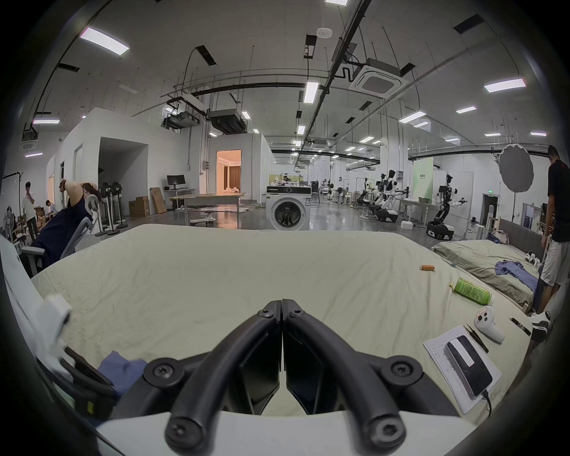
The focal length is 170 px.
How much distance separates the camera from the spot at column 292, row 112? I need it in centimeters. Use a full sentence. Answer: In camera coordinates, the spot at column 292, row 112 has a depth of 777.0 cm.
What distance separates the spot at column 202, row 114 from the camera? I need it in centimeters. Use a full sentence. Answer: Seen from the camera, the spot at column 202, row 114 lies at a depth of 481.0 cm.
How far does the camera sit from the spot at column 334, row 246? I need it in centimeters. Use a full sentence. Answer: Relative to the camera, the spot at column 334, row 246 sits at a depth of 78.3 cm.
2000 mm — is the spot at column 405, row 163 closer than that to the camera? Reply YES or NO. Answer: NO
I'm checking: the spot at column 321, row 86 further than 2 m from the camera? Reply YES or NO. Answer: YES
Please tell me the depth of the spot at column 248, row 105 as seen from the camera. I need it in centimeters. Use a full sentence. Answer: In this image, the depth of the spot at column 248, row 105 is roughly 702.6 cm.
